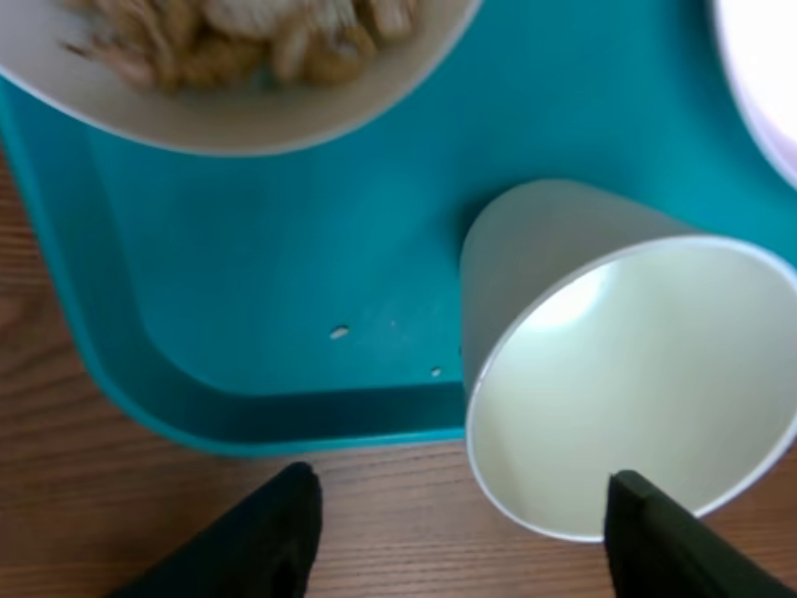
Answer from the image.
Which way across the photo must the bowl at (239, 123) be dragged so that it reaches the white cup at (646, 324)? Answer right or left.
Right.
For the gripper to reach the bowl at (239, 123), is the correct image-space direction down or up?
Up.
Which way along the image's horizontal axis does the tray at (221, 256) need to go to meet the white cup at (646, 324)? Reply with left or right.
Right.
Answer up or down. In the frame, which way is the tray at (221, 256) from the bowl at (239, 123)?
Down.
